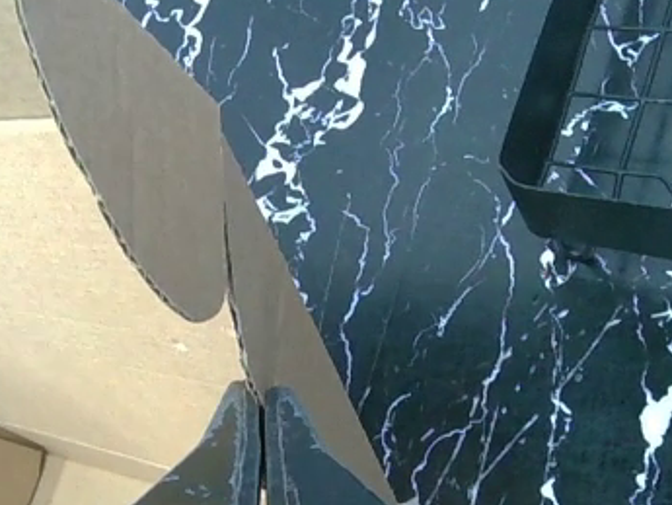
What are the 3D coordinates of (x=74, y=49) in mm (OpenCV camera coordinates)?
(-38, -30, 111)

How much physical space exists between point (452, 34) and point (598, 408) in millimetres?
222

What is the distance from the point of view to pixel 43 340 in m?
0.28

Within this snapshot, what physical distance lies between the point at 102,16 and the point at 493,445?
0.865 feet

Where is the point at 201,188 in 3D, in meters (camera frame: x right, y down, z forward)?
(-0.025, -0.012, 0.139)

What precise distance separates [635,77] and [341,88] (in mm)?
158

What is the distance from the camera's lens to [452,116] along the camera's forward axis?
0.41 meters

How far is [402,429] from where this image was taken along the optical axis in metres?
0.35

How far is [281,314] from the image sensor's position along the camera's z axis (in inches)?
6.39

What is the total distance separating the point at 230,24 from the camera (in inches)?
20.53

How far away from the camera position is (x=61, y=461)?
421 millimetres

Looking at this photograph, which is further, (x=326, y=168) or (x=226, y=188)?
(x=326, y=168)

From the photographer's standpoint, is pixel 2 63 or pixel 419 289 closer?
pixel 2 63

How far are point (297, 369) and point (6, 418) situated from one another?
10.17 inches

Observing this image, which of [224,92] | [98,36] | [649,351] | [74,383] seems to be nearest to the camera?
[98,36]

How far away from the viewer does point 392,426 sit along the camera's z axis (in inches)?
13.89

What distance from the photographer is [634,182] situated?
35.5 centimetres

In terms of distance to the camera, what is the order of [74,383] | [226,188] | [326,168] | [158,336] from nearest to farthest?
[226,188] < [158,336] < [74,383] < [326,168]

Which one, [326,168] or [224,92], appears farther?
[224,92]

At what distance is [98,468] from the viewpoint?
1.338 ft

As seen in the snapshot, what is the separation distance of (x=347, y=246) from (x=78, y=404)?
16.1 centimetres

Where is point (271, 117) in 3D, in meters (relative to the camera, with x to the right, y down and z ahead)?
(-0.040, -0.081, 0.468)

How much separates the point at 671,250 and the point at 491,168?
0.357 ft
